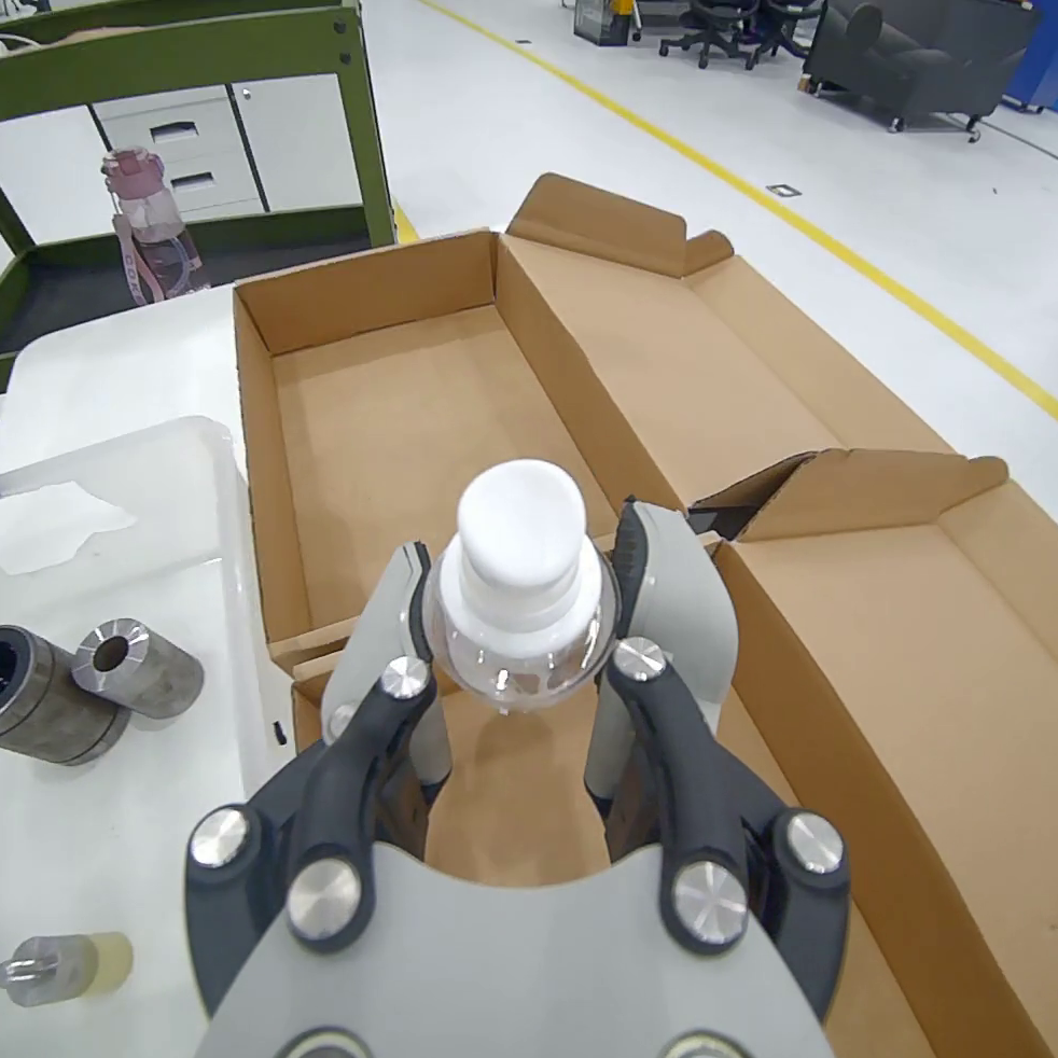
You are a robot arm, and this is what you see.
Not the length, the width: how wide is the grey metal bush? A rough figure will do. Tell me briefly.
Close to 0.04 meters.
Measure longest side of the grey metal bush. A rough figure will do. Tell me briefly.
Roughly 0.06 meters at its longest.
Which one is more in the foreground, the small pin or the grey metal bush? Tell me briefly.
It looks like the small pin is nearer.
